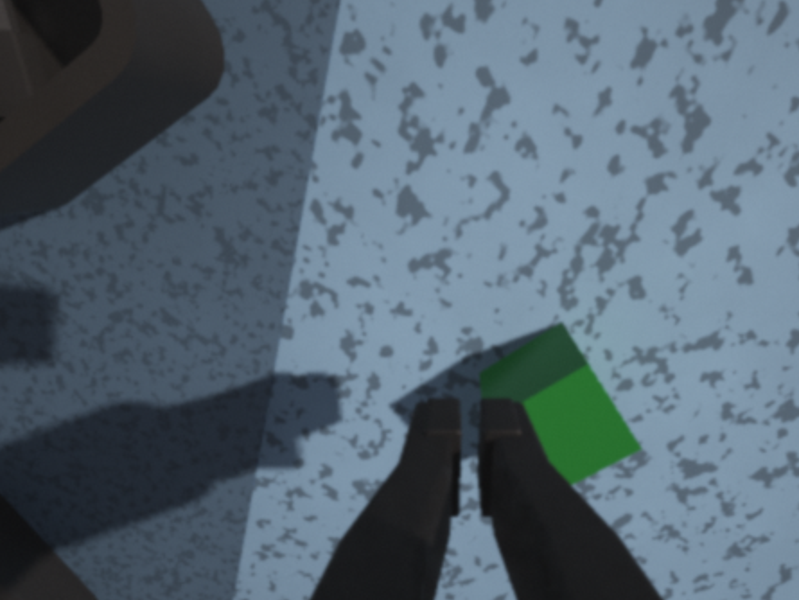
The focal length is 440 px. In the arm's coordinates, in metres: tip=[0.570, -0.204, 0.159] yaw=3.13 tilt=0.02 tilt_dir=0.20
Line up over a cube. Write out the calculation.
Cube: pixel (562, 405)
Spot straight below the gripper: (466, 340)
Gap right in the picture ≈ 0.033 m
Gap up in the picture ≈ -0.007 m
Picture right, in the arm's axes = (cos(yaw), sin(yaw)) = (cos(3.13), sin(3.13)) = (-1.000, 0.012)
Picture up, in the arm's axes = (-sin(yaw), cos(yaw)) = (-0.012, -1.000)
Move = gap right × picture right + gap up × picture up = 0.033 × (-1.000, 0.012) + (-0.007) × (-0.012, -1.000) = (-0.033, 0.007) m
New position = tip + move = (0.570, -0.204) + (-0.033, 0.007) = (0.537, -0.197) m
Distance to move = √((-0.033)² + 0.007²) = 0.034 m
Lined up before the move (within 0.02 m)? 0.034 ≥ 0.02, so no
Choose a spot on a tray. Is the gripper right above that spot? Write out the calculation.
Tray: pixel (70, 115)
Spot straight below the gripper: (466, 340)
Gap right in the picture ≈ -0.104 m
Gap up in the picture ≈ 0.078 m
Picture right, in the arm's axes = (cos(yaw), sin(yaw)) = (cos(3.13), sin(3.13)) = (-1.000, 0.012)
Picture up, in the arm's axes = (-sin(yaw), cos(yaw)) = (-0.012, -1.000)
Move = gap right × picture right + gap up × picture up = -0.104 × (-1.000, 0.012) + 0.078 × (-0.012, -1.000) = (0.103, -0.079) m
New position = tip + move = (0.570, -0.204) + (0.103, -0.079) = (0.673, -0.283) m
Distance to move = √(0.103² + (-0.079)²) = 0.130 m
Lined up (within 0.02 m)? 0.130 ≥ 0.02, so no
